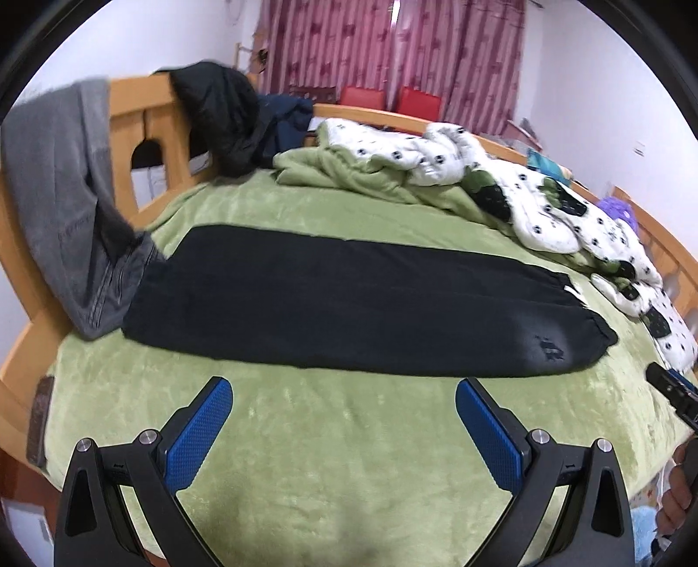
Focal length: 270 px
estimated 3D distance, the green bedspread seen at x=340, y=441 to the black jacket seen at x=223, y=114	82.0 cm
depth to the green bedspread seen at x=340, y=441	25.4 cm
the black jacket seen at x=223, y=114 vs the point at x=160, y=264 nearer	the point at x=160, y=264
